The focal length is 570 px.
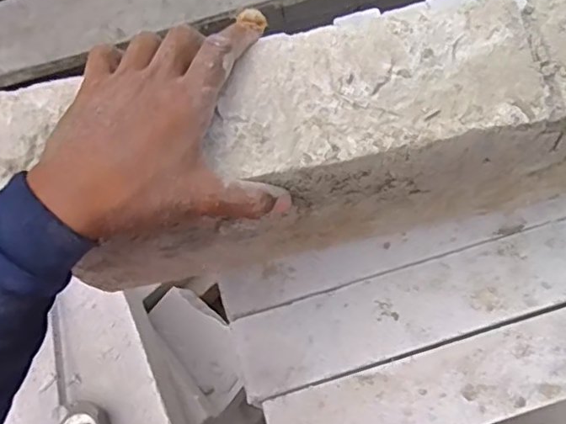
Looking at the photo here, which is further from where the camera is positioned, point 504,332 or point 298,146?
point 504,332

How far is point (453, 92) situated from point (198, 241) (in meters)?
0.223

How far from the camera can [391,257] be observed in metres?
0.533

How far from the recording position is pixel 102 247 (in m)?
0.428

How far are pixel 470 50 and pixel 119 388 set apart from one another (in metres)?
0.626

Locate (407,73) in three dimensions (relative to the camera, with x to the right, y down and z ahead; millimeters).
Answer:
(82, -92, 372)

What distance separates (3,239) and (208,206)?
0.106 metres

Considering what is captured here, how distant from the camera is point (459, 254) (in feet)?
1.724

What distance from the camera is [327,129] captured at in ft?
1.200

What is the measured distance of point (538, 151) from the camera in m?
0.392

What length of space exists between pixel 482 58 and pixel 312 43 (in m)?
0.114

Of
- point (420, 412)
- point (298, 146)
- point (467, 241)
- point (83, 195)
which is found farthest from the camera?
point (467, 241)

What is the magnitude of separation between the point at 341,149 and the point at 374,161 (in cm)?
2.4

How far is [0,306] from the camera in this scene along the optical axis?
0.323 meters

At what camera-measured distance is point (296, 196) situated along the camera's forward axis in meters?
0.397

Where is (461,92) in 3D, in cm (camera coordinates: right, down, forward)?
(11.7, -7.8, 36.3)

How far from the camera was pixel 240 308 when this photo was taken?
538mm

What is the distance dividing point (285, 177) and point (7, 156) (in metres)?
0.175

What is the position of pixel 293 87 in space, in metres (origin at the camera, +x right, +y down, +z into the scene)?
(0.008, -0.082, 0.378)

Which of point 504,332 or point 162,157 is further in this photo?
point 504,332

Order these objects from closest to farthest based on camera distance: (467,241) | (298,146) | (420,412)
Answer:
(298,146)
(420,412)
(467,241)

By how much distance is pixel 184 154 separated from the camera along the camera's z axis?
34.0 centimetres

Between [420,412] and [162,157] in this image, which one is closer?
[162,157]
